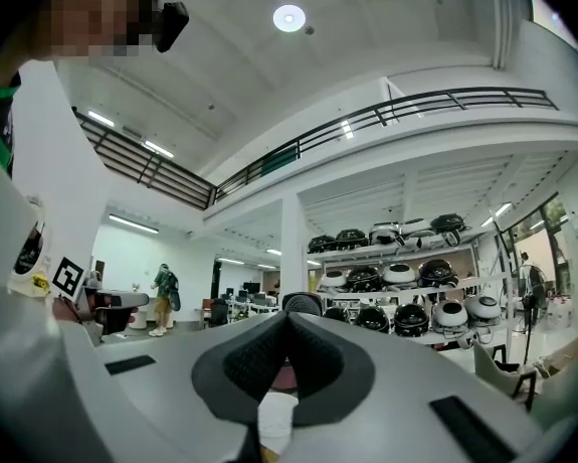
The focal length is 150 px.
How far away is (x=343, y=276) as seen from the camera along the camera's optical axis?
150.1cm

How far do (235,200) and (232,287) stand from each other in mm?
5032

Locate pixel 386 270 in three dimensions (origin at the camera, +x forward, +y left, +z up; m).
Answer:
(1.273, -0.928, -0.359)

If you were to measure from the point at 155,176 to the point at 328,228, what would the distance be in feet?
13.597

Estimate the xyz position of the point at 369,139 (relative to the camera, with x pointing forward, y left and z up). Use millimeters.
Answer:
(1433, -882, 1023)

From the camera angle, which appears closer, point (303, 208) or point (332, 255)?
point (332, 255)

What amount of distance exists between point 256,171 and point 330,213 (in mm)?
1751

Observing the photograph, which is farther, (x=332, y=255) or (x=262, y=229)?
(x=262, y=229)

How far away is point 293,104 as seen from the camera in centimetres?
310.8

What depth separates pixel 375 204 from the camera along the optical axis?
100.95 inches

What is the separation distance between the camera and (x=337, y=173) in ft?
5.428

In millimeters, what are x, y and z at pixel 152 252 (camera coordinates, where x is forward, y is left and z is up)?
(3252, 3690, -513)

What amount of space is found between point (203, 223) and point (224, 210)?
91.2cm

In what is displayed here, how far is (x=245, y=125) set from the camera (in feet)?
12.678

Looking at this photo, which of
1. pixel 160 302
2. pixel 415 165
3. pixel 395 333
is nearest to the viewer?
pixel 395 333

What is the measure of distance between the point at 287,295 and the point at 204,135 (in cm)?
580.2

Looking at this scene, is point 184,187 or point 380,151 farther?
point 184,187

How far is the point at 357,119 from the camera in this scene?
1987mm

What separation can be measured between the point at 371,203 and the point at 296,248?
180.3 cm

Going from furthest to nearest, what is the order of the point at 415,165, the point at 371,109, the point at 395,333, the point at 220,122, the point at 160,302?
1. the point at 220,122
2. the point at 160,302
3. the point at 371,109
4. the point at 415,165
5. the point at 395,333

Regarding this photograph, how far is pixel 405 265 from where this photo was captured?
3.940 ft

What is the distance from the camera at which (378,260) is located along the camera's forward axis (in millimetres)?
1735

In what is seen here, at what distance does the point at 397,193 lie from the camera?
7.196 feet
